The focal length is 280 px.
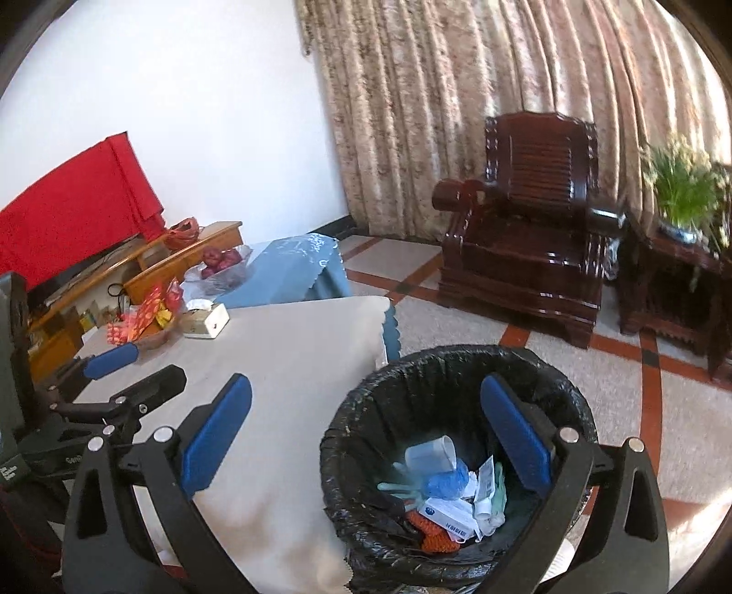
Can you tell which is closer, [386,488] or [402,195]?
[386,488]

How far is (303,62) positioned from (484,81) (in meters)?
1.683

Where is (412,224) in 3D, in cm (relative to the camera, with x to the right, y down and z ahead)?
(37.7, -62.5, 224.4)

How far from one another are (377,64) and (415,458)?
241.9 centimetres

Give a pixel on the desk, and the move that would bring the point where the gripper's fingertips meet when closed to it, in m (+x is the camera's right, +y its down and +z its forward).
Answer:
(293, 366), offset (-0.135, 0.084, 0.358)

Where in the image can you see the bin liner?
(366, 402)

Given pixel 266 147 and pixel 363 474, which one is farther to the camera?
pixel 266 147

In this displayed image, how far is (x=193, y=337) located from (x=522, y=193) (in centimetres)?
167.7

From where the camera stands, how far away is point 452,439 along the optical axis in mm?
434

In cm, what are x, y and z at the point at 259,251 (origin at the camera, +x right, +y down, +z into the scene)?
(-45.6, -20.5, 112.0)

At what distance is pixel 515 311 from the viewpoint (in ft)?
4.089

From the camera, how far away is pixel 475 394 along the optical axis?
404 mm

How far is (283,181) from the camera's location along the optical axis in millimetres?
2157

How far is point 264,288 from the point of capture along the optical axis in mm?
810

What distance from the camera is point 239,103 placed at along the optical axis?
161.0 cm

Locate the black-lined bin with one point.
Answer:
[439,361]

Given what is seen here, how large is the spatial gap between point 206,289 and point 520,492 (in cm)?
94.0

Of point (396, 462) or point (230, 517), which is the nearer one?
point (230, 517)

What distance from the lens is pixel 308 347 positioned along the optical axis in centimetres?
53.0

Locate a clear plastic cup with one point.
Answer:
[430, 455]

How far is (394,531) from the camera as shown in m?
0.254
